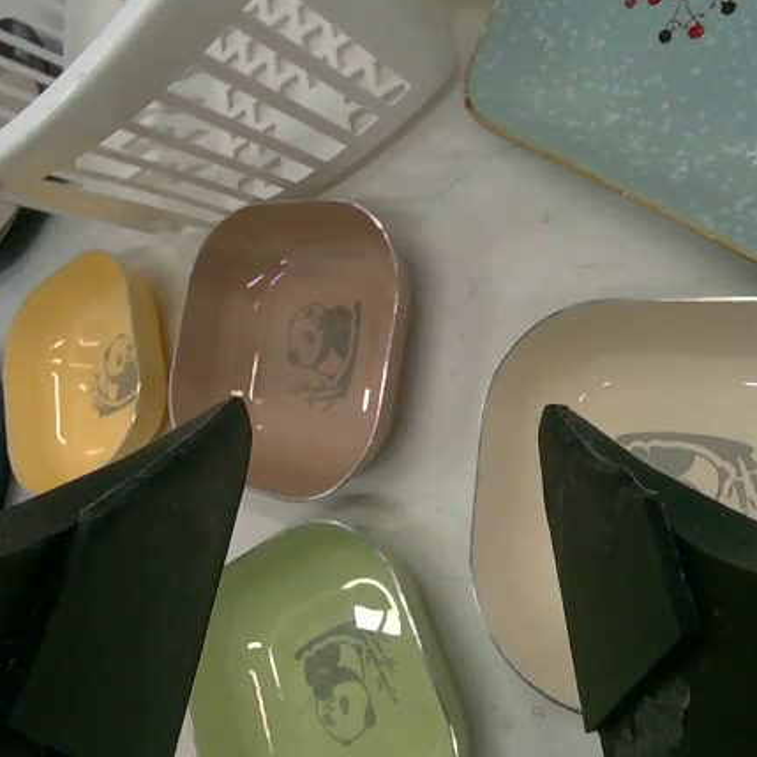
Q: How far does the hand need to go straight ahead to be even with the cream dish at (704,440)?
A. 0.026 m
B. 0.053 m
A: B.
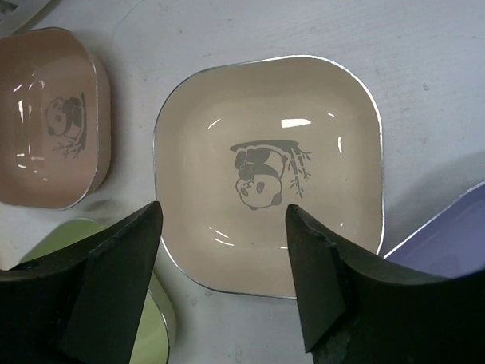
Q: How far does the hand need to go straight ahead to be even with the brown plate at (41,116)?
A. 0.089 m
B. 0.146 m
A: B.
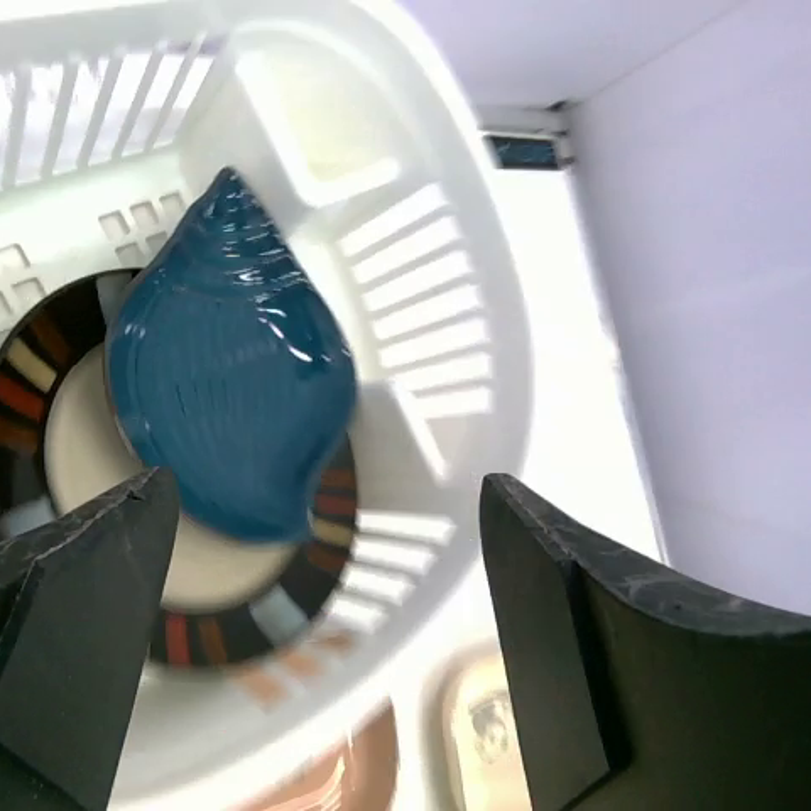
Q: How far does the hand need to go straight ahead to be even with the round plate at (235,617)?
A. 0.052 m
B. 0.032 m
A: A.
